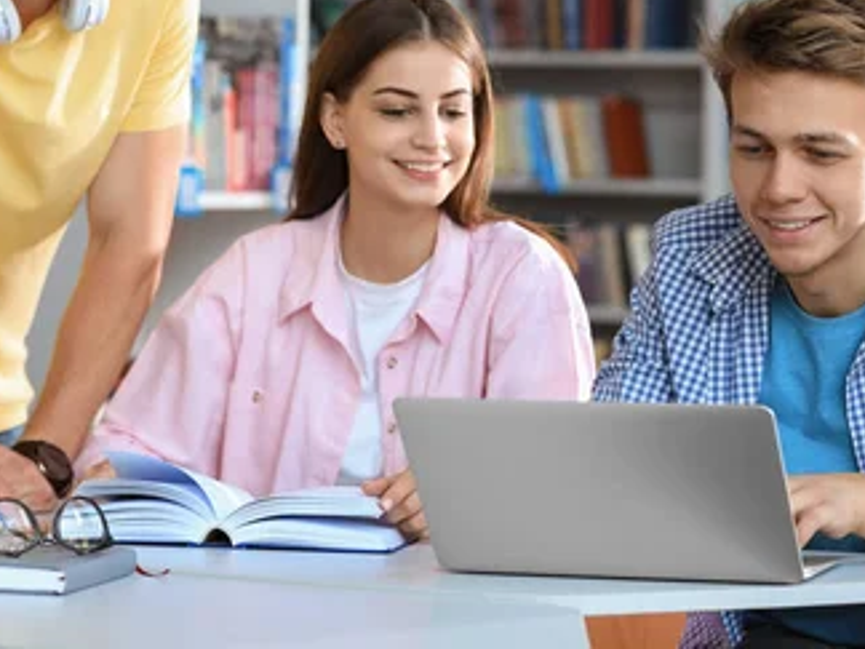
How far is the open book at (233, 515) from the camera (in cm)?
335.1
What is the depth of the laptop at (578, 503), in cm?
308.8
